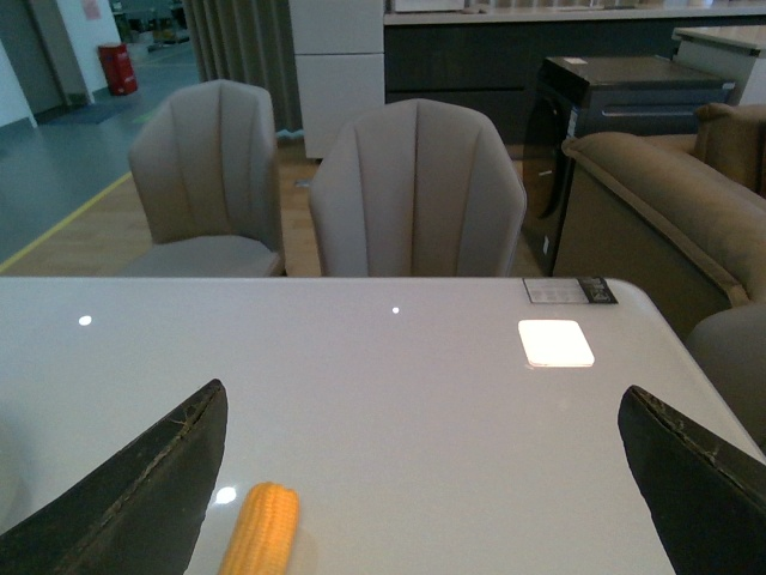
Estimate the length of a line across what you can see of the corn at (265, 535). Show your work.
Actual size ~ 4.9 cm
Edges: (236, 525), (292, 545)
Apparent size = sqrt((292 - 236)**2 + (545 - 525)**2) = 59 px
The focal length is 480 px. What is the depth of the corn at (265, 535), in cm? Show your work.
Distance from the camera = focal length * actual size / apparent size = 480 * 4.9 / 59 = 39.9 cm
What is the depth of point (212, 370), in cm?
64.8
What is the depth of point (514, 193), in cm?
95.4
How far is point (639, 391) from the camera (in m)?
0.096
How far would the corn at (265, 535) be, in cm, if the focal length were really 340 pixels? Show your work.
Distance from the camera = focal length * actual size / apparent size = 340 * 4.9 / 59 = 28.2 cm
